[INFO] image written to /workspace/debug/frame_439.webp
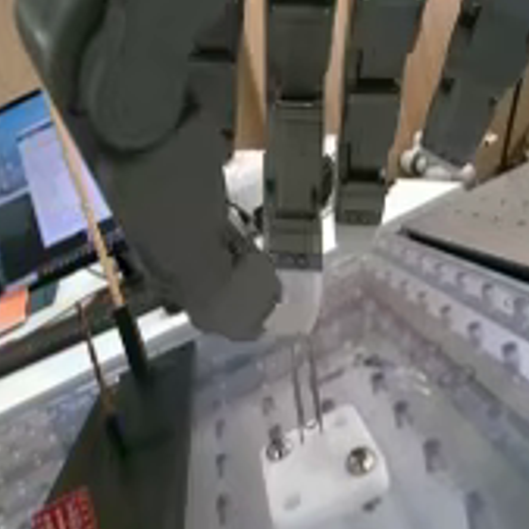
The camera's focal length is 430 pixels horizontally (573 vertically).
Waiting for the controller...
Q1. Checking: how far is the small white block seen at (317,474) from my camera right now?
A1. ~5.8 in

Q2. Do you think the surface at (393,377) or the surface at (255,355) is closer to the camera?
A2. the surface at (393,377)

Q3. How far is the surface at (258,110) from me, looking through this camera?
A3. ~106.3 in

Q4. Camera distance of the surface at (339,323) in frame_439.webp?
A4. ~10.2 in

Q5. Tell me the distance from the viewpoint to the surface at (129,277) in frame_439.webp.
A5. ~42.5 in

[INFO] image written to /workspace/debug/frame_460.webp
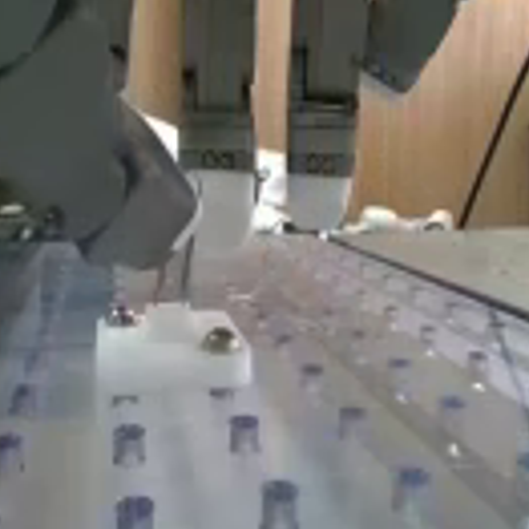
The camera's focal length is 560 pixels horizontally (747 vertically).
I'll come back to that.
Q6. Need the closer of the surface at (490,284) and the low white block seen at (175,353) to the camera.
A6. the low white block seen at (175,353)

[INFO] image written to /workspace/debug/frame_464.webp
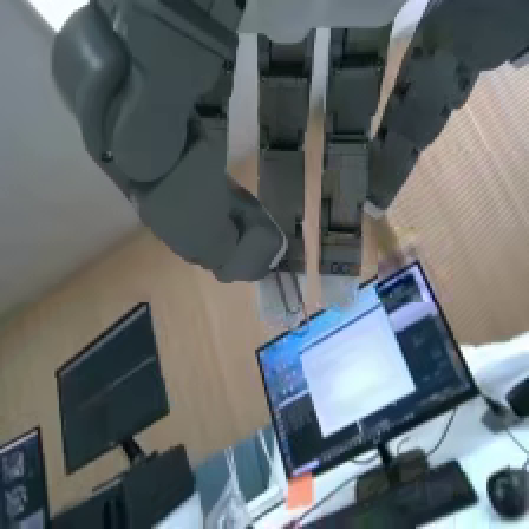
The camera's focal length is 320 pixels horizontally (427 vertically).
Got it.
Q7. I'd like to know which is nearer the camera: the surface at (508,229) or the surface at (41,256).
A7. the surface at (508,229)

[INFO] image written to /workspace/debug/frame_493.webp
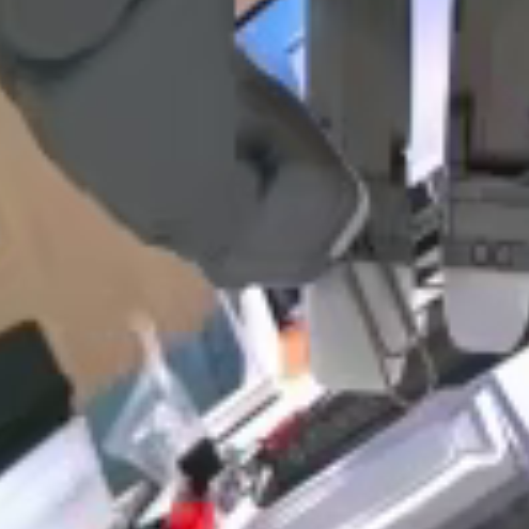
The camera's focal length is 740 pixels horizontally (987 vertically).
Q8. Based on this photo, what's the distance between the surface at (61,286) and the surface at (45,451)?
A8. ~70.0 in

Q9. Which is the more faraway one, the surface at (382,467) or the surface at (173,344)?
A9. the surface at (173,344)

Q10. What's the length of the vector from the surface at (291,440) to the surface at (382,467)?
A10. ~25.4 in

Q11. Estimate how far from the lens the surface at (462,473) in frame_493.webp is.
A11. ~8.9 in

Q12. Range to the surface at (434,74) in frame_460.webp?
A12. ~119.5 in

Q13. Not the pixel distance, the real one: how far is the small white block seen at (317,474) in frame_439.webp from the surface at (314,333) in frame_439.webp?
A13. ~4.7 in

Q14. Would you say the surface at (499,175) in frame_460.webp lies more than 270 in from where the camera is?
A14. no

